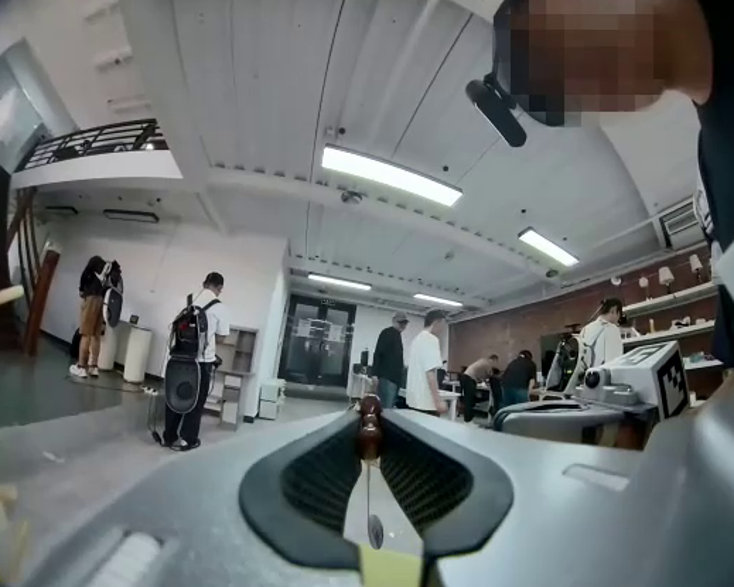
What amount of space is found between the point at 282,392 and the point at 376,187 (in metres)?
3.353

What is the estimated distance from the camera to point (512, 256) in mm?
3029

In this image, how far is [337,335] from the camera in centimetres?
495.2

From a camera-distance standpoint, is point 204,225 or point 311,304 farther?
point 311,304

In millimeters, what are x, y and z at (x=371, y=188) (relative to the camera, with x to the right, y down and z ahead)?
(46, -1197, 2323)

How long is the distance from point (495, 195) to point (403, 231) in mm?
1319

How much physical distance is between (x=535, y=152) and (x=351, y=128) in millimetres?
1669

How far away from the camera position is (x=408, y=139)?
168.1 cm

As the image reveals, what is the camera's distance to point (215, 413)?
2.344 metres

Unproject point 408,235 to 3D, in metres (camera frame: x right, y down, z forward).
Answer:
(0.612, -0.876, 3.137)

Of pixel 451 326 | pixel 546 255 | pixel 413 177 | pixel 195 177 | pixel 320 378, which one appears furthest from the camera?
pixel 451 326

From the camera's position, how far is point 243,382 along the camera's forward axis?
2.499m

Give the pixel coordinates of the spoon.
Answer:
(372, 528)

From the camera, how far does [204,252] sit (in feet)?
9.666

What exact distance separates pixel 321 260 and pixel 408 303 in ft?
7.635

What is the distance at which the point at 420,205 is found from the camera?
248.2 cm

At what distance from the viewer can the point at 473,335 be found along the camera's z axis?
522.7 cm

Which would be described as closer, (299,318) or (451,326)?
(299,318)
